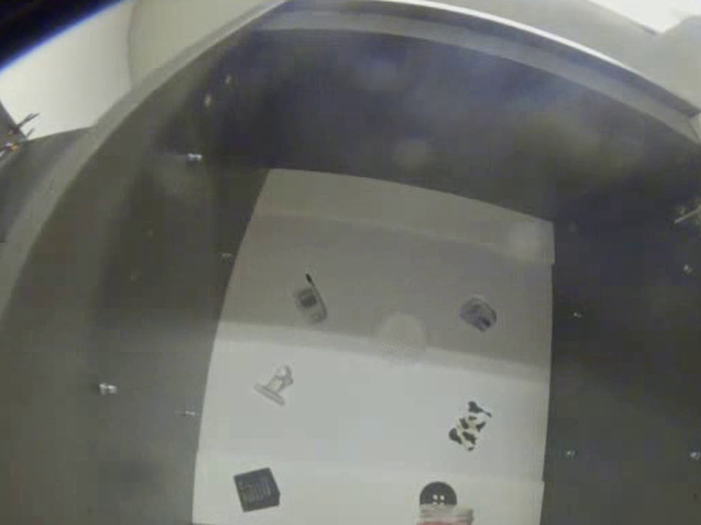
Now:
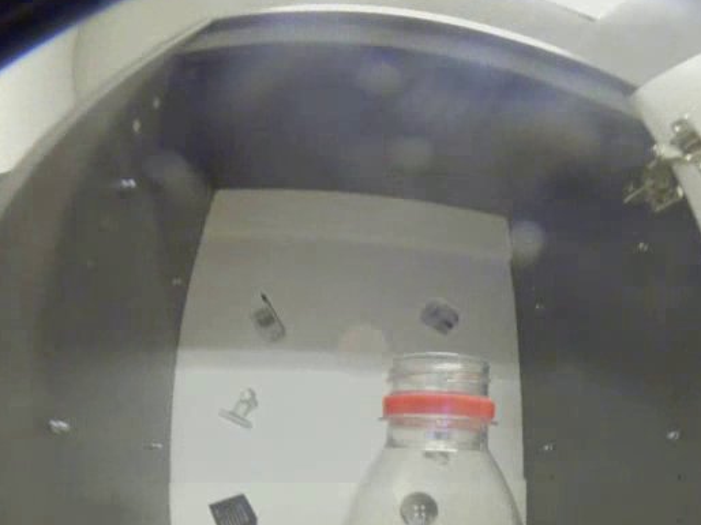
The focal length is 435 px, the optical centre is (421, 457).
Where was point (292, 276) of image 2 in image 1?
[339, 260]
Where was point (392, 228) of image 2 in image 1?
[441, 222]
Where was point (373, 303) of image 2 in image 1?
[415, 295]
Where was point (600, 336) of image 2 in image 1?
[635, 350]
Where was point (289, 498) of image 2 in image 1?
[313, 477]
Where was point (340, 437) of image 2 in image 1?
[370, 423]
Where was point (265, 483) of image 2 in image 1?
[291, 459]
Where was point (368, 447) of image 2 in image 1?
[395, 437]
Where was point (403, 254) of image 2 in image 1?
[449, 249]
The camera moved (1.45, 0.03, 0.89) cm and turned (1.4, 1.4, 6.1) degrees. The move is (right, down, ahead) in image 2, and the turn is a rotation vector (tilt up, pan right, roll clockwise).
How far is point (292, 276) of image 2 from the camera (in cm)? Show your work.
Same point in image 1: (339, 260)
Lens distortion: too large to triangulate
Estimated depth ≈ 42.2 cm
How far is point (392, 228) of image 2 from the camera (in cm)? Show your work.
Same point in image 1: (441, 222)
Lens distortion: too large to triangulate
Estimated depth ≈ 45.8 cm
